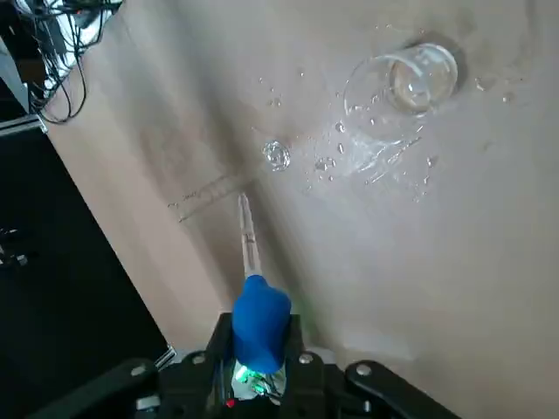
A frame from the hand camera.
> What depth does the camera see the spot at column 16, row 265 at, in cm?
It's roughly 122.9 centimetres from the lens.
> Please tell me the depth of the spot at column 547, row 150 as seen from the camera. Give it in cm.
The depth is 37.9 centimetres.
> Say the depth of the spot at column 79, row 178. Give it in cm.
132.7 centimetres, roughly.
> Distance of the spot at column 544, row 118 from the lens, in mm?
Roughly 368 millimetres.
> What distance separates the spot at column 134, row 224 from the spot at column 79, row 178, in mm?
349 millimetres or so.
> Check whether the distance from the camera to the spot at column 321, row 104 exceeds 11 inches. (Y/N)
Y
